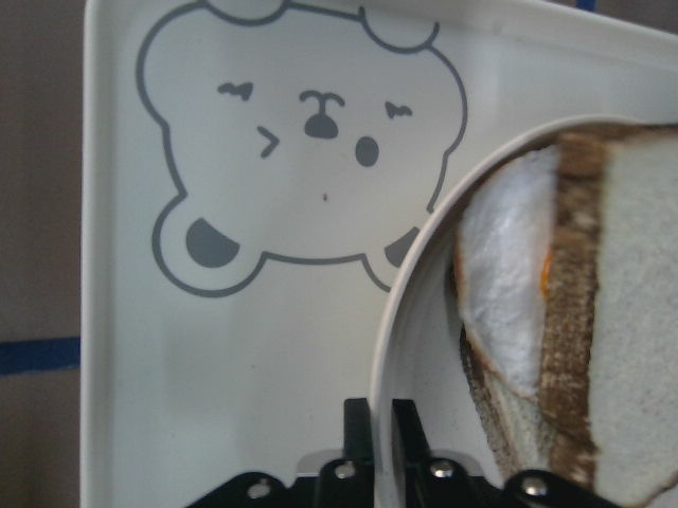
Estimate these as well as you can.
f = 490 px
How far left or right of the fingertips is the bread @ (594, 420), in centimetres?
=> It comes to 7.3 centimetres right.
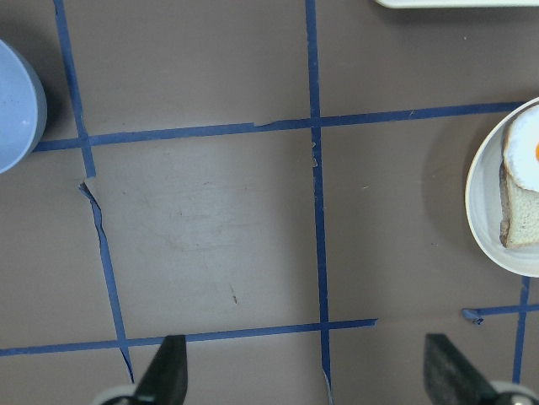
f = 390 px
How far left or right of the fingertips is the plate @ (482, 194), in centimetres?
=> It comes to 21.3 centimetres right.
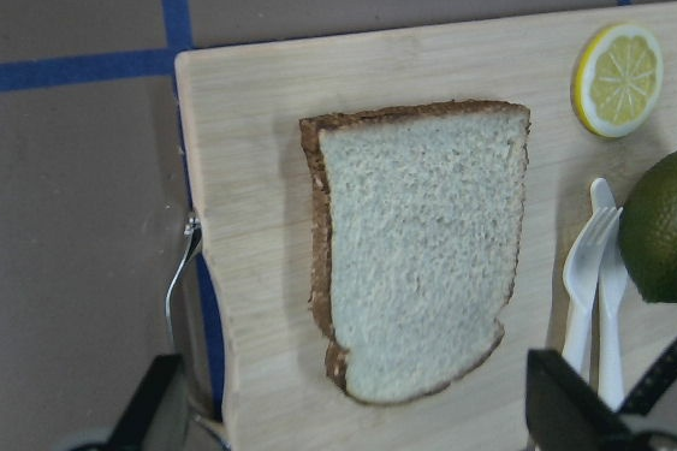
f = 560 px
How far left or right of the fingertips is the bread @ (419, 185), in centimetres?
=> It comes to 3.5 centimetres right.
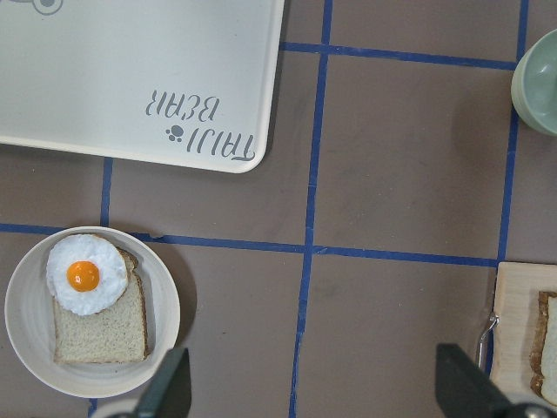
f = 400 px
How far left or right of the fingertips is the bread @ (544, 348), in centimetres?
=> It comes to 30.0 centimetres right.
